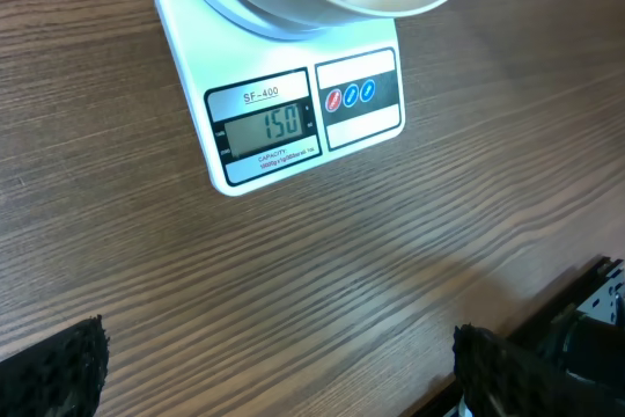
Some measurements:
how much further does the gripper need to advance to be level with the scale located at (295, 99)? 16.0 centimetres
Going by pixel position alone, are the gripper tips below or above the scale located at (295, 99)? below
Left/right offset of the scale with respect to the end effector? 0.3 centimetres right
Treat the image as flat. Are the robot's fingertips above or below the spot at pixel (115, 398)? above
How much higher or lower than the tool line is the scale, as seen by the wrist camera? 3.3 centimetres up
